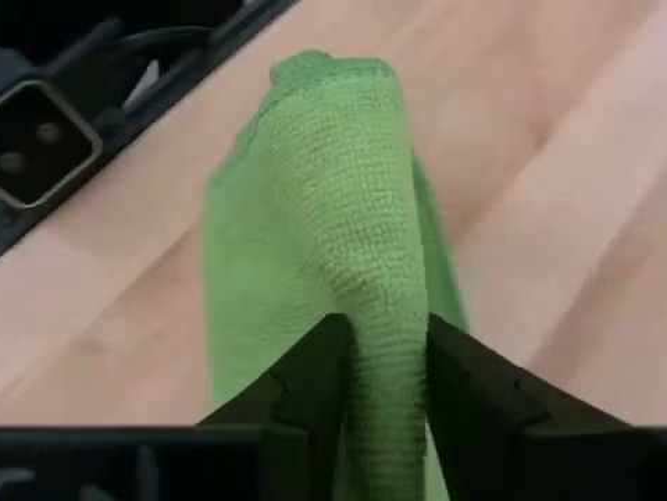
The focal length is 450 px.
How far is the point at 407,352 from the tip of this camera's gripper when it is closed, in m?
0.018

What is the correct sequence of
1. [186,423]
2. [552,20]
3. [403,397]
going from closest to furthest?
[403,397]
[186,423]
[552,20]

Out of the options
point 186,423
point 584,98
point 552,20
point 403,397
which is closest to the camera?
point 403,397

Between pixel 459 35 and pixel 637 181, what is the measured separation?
0.355 feet

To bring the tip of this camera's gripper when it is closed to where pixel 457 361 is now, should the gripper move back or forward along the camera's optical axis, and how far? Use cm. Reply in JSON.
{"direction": "back", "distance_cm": 2.9}

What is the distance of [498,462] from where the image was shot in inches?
2.57

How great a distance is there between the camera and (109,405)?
0.543ft

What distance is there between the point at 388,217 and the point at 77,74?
0.526 ft

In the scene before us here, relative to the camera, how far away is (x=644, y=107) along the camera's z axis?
0.641 ft

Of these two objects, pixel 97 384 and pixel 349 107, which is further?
pixel 97 384

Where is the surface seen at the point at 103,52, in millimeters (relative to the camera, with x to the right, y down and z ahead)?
(-99, -85, 196)

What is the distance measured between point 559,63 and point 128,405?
0.236 metres

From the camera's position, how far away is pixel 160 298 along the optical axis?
0.595ft

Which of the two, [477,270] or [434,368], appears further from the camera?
[477,270]

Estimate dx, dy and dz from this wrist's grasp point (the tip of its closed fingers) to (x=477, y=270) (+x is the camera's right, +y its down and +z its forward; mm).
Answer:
(42, -12, 63)

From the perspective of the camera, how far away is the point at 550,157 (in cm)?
19.0

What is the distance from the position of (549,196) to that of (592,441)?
0.156m

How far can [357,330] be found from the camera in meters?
0.094

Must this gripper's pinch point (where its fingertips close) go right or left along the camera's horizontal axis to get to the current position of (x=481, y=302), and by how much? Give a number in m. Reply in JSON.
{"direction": "right", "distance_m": 0.042}

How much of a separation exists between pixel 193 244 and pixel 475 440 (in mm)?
146

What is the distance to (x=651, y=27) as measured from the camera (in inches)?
8.40

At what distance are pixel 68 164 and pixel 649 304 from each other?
0.236 m

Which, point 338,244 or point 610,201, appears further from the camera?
point 610,201

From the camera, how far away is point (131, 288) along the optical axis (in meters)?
0.184

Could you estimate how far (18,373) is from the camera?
174 mm

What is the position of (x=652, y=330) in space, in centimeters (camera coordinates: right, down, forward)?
(11.4, 2.9, 15.7)

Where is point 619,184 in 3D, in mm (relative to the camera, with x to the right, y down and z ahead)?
(117, -27, 182)
